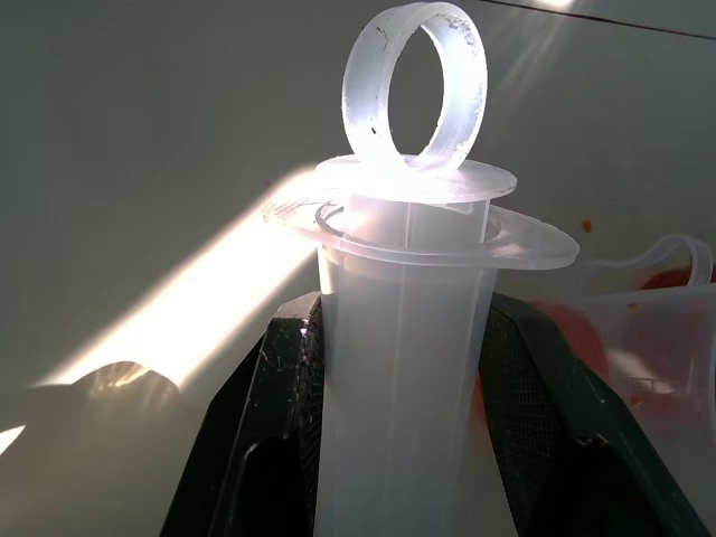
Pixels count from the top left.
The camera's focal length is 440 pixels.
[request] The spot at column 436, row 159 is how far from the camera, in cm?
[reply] 8.0 cm
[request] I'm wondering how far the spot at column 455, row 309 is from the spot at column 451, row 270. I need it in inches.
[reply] 0.3 in
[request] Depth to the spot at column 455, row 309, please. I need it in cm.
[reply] 8.2 cm
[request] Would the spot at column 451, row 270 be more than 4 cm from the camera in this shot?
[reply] yes
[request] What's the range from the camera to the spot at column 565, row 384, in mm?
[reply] 64 mm
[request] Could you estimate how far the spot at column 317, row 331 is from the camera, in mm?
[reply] 84 mm
